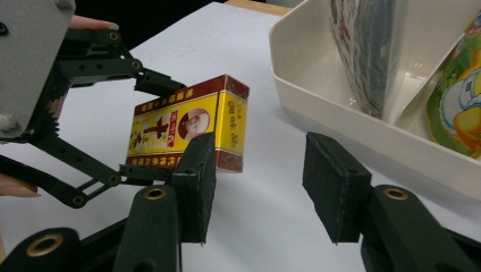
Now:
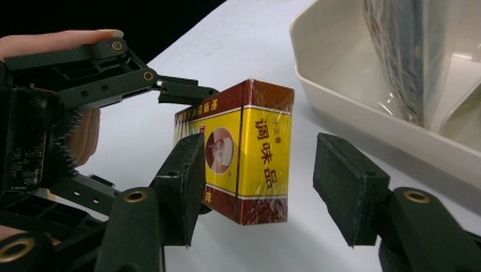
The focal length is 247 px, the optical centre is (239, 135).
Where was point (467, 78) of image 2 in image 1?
[408, 90]
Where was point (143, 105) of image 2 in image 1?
[108, 101]
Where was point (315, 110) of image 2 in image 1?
[288, 111]
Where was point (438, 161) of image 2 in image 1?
[393, 151]
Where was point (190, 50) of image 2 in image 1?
[160, 51]
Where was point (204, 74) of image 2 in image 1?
[176, 74]
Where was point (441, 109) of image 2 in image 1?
[391, 113]
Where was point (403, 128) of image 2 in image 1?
[366, 122]
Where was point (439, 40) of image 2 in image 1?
[399, 43]
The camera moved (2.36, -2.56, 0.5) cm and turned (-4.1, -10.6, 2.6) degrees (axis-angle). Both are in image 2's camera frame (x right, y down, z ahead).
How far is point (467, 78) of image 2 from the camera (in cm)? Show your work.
Match in image 1: (408, 90)
Lens distortion: small
Without the rotation = (408, 90) rotated by (4.1, 10.6, -2.6) degrees = (487, 52)
Disparity in y = 52 - 78 = -26 px
Pixels from centre = 52 - 135 = -83 px
Depth = (focal length · move down - pixels from centre · move ahead) / disparity = (247 · (-2.56) - (-83) · 0.5) / (-26) = (-632.32 - (-41.5)) / (-26) = -590.82 / (-26) = 22.7 cm
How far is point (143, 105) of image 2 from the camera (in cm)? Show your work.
Match in image 1: (108, 101)
Lens distortion: small
Without the rotation = (108, 101) rotated by (4.1, 10.6, -2.6) degrees = (159, 91)
Disparity in x = 159 - 143 = 16 px
Pixels from centre = 159 - 239 = -80 px
Depth = (focal length · move right - pixels from centre · move ahead) / disparity = (247 · 2.36 - (-80) · 0.5) / 16 = (582.92 - (-40)) / 16 = 622.92 / 16 = 38.9 cm
